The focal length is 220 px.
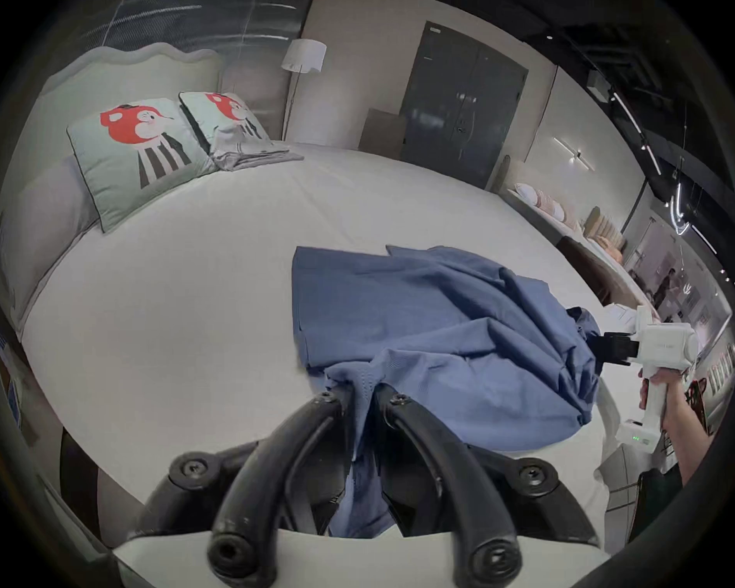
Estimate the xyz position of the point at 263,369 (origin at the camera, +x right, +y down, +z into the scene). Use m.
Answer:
(-0.092, 0.067, 0.175)

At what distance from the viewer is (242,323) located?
201 mm

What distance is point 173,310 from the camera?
0.608 ft

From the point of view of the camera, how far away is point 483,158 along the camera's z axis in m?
2.328

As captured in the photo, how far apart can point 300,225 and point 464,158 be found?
116.78 inches

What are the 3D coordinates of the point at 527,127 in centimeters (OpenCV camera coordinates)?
(217.3, -226.6, 188.2)

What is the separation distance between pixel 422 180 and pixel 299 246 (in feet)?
2.529

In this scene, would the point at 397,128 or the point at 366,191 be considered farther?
the point at 397,128

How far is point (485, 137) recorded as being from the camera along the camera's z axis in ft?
6.978

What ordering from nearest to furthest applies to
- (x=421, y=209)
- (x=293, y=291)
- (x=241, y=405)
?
(x=241, y=405), (x=293, y=291), (x=421, y=209)

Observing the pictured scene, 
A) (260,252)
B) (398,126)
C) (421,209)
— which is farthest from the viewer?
(398,126)

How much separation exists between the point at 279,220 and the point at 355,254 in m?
0.169

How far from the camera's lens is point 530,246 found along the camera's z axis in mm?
616

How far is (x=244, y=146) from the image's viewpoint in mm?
643

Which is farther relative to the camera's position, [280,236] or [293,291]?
[280,236]

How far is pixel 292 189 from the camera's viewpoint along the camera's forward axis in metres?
0.468

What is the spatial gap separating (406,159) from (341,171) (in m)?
2.286

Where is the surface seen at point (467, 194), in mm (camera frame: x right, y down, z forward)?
(482, -481, 922)

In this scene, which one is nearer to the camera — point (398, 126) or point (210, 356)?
point (210, 356)

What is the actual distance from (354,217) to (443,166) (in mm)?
2772

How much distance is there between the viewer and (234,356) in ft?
0.574

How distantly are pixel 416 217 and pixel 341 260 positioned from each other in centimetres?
29.1

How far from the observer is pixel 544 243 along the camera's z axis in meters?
0.751
